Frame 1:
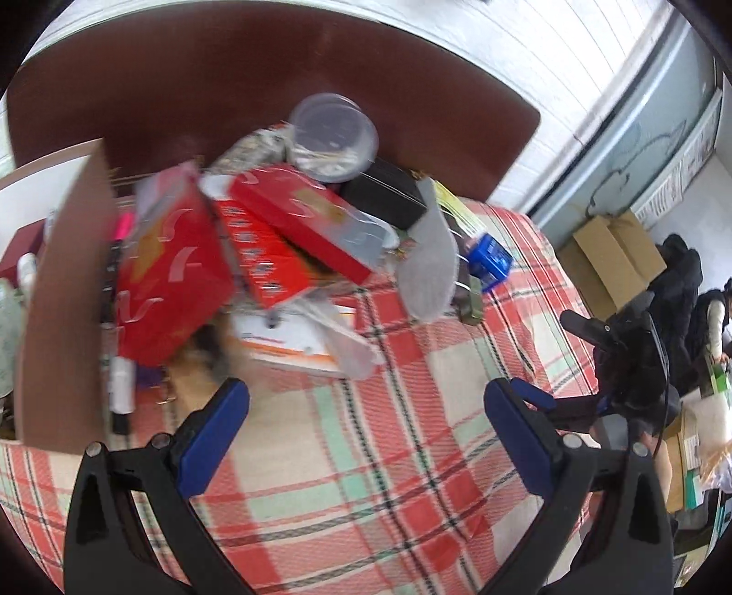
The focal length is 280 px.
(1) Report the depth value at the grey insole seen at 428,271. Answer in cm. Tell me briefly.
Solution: Approximately 30.1cm.
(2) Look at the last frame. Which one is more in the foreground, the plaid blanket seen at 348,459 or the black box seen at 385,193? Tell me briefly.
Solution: That would be the plaid blanket.
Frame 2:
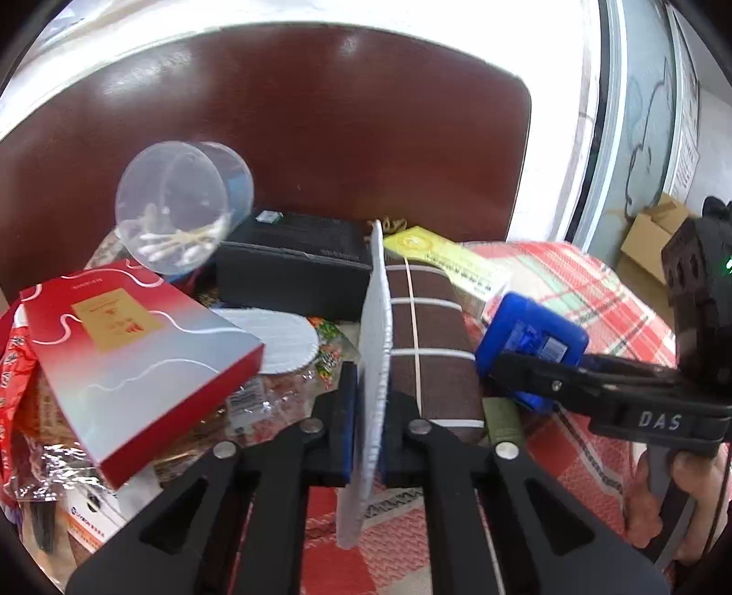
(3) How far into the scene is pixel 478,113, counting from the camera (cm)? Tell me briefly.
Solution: About 24.6cm.
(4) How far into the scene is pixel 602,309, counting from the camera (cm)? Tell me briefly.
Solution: I'd say 24.0cm.
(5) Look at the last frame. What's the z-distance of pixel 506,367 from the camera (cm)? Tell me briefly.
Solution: About 12.8cm.
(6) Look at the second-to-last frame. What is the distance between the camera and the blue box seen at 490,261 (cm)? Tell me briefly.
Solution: Depth: 32.3cm.
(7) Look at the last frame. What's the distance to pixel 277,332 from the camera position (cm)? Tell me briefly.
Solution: It's about 16.5cm away.
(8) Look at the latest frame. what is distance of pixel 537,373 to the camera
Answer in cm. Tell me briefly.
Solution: About 11.0cm.
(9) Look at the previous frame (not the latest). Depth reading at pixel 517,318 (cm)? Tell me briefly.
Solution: Pixel 517,318 sits about 37.0cm away.
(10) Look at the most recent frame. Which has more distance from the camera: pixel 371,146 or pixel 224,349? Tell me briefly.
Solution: Pixel 371,146 lies farther out.
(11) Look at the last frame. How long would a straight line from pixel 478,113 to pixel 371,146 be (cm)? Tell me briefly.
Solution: Straight line: 13.5cm.
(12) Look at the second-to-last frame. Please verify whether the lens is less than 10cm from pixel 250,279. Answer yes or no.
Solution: No.
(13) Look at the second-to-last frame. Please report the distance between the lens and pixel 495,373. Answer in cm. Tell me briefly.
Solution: Around 30.4cm.
